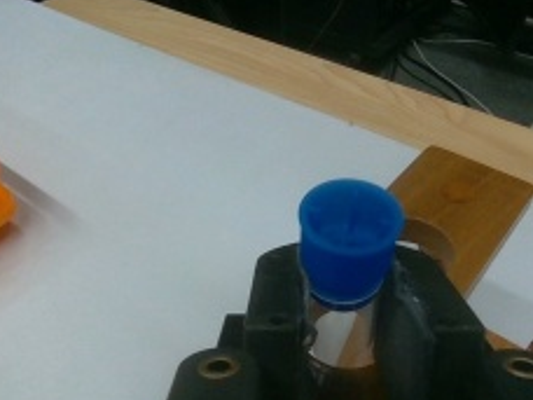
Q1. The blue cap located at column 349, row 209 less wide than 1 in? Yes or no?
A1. yes

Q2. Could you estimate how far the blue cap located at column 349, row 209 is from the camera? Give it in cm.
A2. Roughly 7.4 cm.

